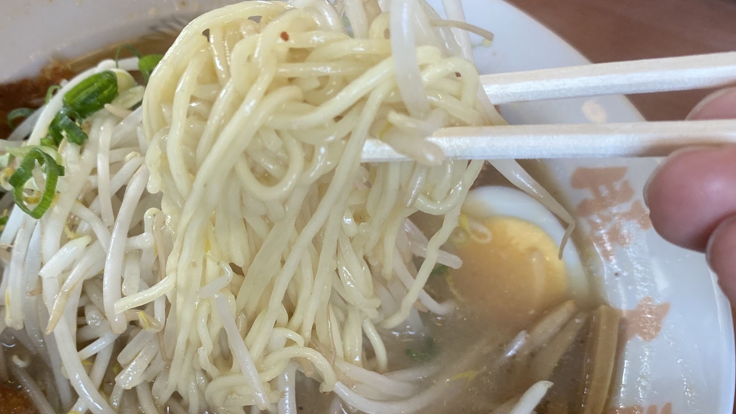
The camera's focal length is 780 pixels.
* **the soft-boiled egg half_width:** 3.9 centimeters
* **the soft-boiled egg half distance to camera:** 22.3 centimeters
